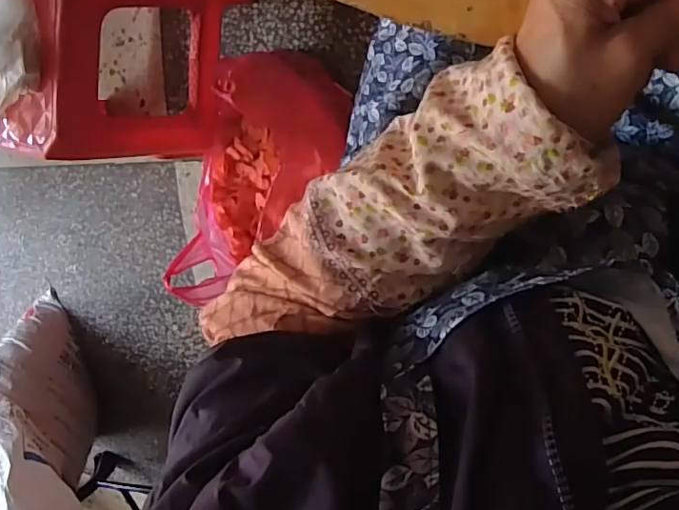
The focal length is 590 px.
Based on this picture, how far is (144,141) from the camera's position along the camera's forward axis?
2.903ft

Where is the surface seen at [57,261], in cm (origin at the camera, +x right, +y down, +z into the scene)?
(-81.5, 5.9, 154.2)

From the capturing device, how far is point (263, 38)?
3.651 feet

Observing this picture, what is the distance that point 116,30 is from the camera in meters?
1.247

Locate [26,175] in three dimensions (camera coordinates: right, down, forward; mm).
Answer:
(-890, -164, 1465)

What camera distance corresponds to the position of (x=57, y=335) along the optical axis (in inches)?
60.68

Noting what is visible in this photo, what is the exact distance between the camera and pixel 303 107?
3.339 feet

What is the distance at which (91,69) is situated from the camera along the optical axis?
0.783 m

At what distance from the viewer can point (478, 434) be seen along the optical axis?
0.619 ft

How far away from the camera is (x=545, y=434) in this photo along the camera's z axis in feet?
0.597

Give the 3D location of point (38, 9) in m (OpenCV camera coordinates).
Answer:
(-0.462, -0.315, 0.720)

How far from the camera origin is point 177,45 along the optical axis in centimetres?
119.7
